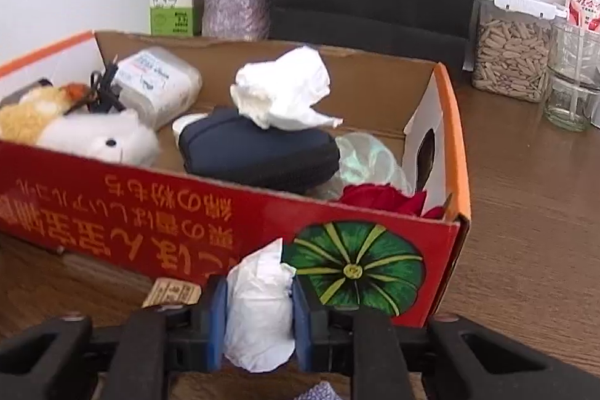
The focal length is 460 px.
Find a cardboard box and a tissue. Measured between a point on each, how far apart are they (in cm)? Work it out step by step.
Cardboard box: pixel (160, 223), depth ≈ 19.6 cm
Tissue: pixel (280, 92), depth ≈ 22.1 cm
Gap across the image ≈ 8.1 cm
Depth gap = 22.1 - 19.6 = 2.5 cm
Straight-line distance = sqrt(gap across the image^2 + depth gap^2) = sqrt(8.1^2 + 2.5^2) = 8.5 cm
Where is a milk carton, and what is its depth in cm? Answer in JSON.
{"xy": [173, 15], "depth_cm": 68.2}
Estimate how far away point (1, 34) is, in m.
1.038
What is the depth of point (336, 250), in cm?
17.4
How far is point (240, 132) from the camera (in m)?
0.231
